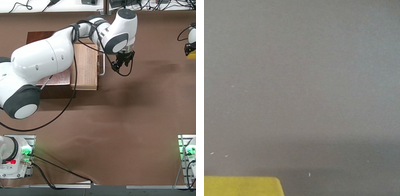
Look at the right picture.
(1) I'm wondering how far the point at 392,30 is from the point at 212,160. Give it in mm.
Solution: 198mm
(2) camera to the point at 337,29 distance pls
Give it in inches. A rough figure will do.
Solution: 10in
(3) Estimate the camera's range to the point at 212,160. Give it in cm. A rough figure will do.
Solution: 25cm
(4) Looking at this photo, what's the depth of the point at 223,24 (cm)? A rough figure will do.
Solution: 25cm
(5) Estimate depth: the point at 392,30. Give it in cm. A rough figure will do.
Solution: 28cm
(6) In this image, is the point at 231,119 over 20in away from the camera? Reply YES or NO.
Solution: NO
